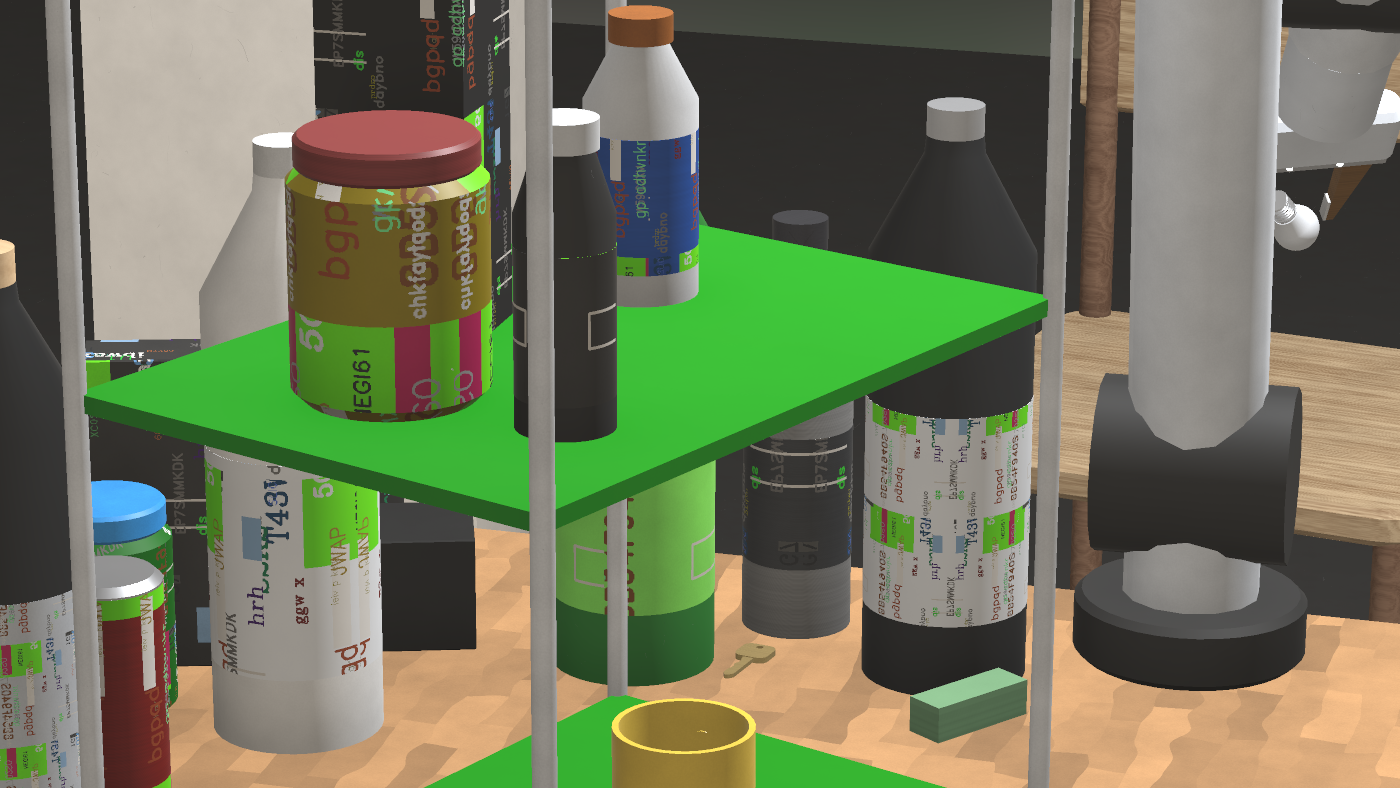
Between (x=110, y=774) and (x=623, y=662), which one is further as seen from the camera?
(x=623, y=662)

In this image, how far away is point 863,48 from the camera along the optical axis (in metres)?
6.609

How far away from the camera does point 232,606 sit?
6.809ft

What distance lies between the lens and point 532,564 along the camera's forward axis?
64.21 inches

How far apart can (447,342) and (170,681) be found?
1.529 ft

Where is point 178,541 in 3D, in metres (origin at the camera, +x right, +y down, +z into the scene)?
(-0.277, 0.078, 2.180)

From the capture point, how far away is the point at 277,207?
2.027 metres

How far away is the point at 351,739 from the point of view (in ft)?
6.887

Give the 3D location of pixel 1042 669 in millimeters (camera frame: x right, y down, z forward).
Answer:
(165, 132, 1972)

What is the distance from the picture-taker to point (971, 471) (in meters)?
2.126

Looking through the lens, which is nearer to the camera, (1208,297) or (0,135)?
(1208,297)

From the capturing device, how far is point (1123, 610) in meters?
2.191

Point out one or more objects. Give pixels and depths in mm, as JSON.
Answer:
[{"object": "cube", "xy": [427, 578], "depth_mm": 2213}, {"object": "bulb", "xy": [1294, 223], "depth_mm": 2702}]

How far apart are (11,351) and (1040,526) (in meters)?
0.490

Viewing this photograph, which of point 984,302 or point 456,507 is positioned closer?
point 456,507

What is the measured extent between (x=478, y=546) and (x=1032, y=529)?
2.112m

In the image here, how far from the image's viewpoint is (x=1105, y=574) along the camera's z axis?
2243mm

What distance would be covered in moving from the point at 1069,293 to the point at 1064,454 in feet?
6.764
